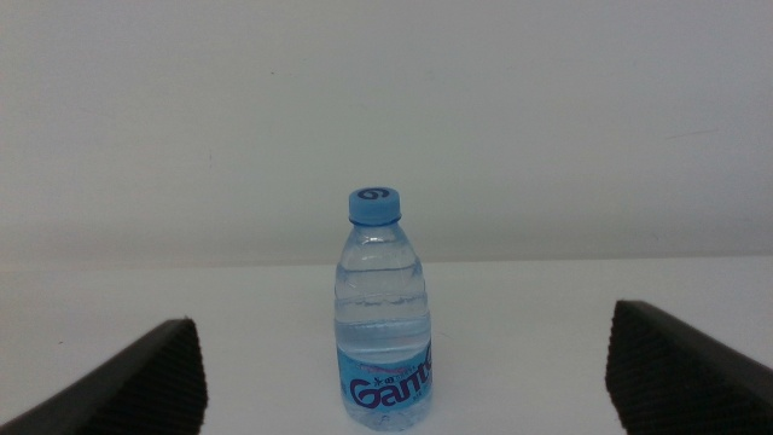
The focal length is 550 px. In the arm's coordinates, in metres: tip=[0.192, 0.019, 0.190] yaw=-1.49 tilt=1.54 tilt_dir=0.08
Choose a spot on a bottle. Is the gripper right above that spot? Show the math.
Bottle: at (382, 309)
Where the gripper would land: below the image
Offset right in the image ≈ -0.007 m
Offset up in the image ≈ 0.191 m
Image right, in the arm's axes = (cos(yaw), sin(yaw)) = (cos(-1.49), sin(-1.49)) = (0.081, -0.997)
Image up, in the arm's axes = (-sin(yaw), cos(yaw)) = (0.997, 0.081)
Move = offset right × image right + offset up × image up = -0.007 × (0.081, -0.997) + 0.191 × (0.997, 0.081) = (0.190, 0.022) m
New position = tip + move = (0.192, 0.019) + (0.190, 0.022) = (0.382, 0.041) m
Length of the move = √(0.190² + 0.022²) = 0.191 m
Lined up (within 0.02 m)? 0.191 ≥ 0.02, so no
